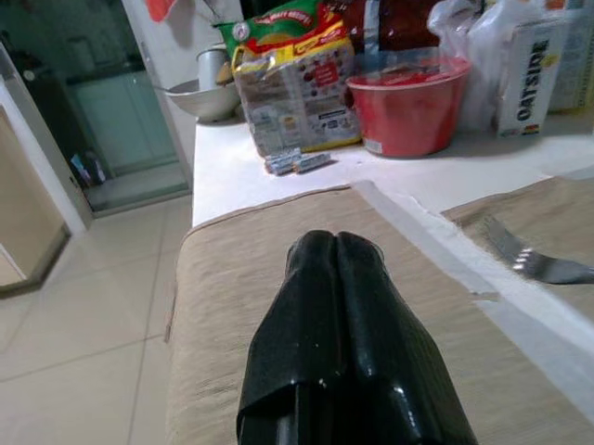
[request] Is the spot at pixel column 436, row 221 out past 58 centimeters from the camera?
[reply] no
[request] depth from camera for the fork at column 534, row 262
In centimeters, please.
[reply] 25.0 centimeters
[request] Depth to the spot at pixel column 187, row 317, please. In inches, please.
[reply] 10.1 inches
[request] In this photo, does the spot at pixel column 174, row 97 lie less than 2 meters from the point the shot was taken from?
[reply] yes
